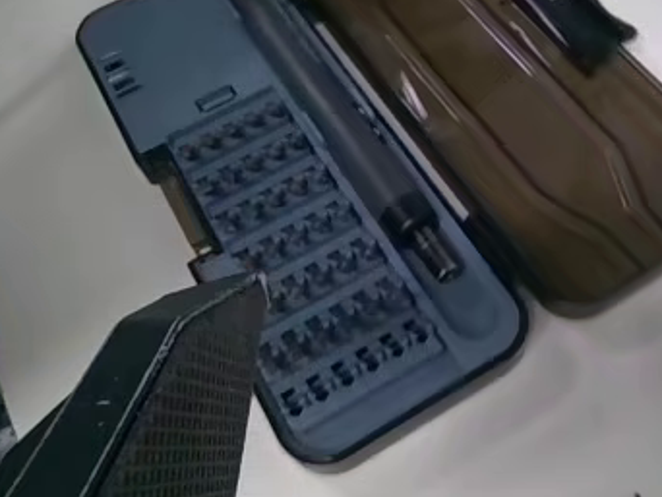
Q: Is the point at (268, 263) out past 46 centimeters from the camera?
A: no
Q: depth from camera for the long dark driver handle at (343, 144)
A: It's roughly 26.7 centimeters from the lens.
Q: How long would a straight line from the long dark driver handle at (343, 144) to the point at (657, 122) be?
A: It comes to 11.1 centimeters.
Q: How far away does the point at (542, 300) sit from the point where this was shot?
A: Its depth is about 23.6 centimeters.
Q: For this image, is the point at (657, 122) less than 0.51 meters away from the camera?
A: yes
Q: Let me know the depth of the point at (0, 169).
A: It's 29.8 centimeters away.
